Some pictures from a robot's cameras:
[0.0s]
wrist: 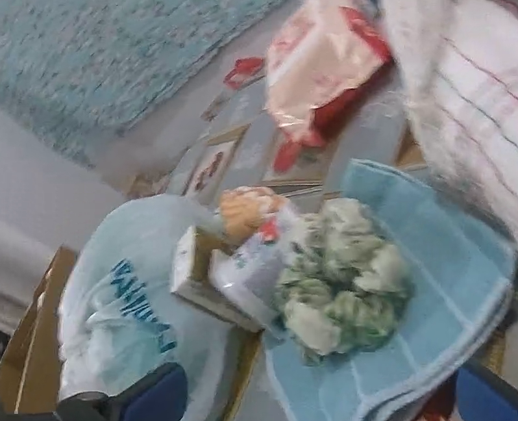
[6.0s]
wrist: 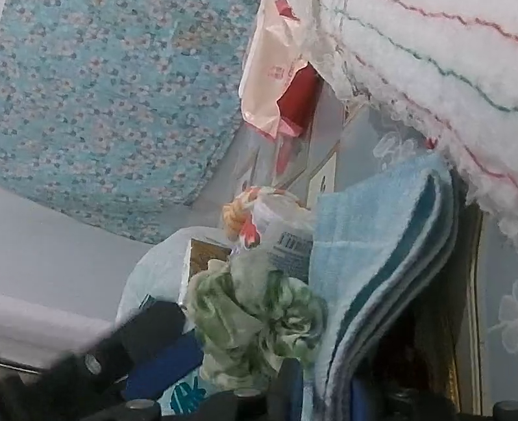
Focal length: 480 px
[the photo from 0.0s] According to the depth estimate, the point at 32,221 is 1879 mm from the camera.
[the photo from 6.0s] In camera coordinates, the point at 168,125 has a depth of 1949 mm.
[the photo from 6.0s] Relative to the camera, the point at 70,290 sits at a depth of 2128 mm.
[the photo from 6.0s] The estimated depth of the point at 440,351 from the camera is 141 mm.
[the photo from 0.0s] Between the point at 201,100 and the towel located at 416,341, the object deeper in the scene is the point at 201,100.
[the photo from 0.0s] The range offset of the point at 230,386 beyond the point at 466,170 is 137 mm.
